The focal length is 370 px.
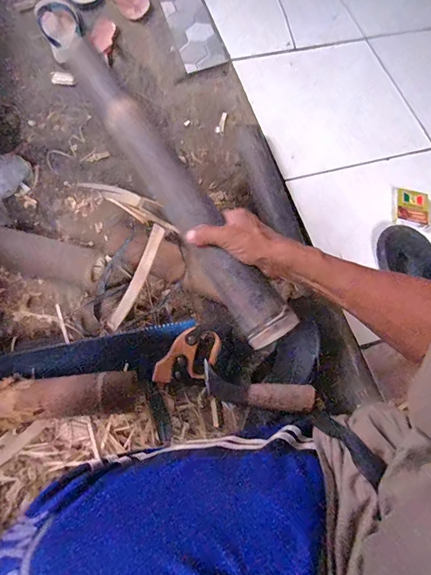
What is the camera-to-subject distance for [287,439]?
40.2 centimetres

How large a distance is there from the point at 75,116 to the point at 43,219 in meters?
0.293

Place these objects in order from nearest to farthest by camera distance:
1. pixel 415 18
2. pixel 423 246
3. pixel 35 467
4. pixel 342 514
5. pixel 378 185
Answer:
pixel 342 514 → pixel 35 467 → pixel 423 246 → pixel 378 185 → pixel 415 18

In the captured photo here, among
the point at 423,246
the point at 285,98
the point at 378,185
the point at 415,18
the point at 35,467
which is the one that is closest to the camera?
the point at 35,467

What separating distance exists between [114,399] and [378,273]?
48.4 cm

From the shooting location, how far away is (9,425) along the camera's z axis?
59.6 centimetres

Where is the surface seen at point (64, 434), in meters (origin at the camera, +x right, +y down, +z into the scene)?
(-0.267, 0.260, 0.652)

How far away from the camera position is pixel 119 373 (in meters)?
0.660

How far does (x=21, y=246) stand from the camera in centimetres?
79.9

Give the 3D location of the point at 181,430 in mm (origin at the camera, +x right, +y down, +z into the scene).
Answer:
(-62, 260, 670)

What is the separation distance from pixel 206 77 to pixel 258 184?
39.1 cm

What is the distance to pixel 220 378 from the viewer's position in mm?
687

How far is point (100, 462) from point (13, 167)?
74.1 centimetres

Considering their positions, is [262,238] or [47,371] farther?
[47,371]

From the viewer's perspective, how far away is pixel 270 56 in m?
0.992

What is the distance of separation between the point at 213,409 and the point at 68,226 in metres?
0.502

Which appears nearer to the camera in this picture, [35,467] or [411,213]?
[35,467]

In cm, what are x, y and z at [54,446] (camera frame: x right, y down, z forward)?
(-28.0, 27.8, 64.3)

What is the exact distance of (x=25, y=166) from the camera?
0.845 m

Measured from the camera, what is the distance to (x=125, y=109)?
565 millimetres

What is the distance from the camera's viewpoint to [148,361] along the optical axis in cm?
68.7

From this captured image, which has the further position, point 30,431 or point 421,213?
point 421,213

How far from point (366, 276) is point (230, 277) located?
0.535 feet
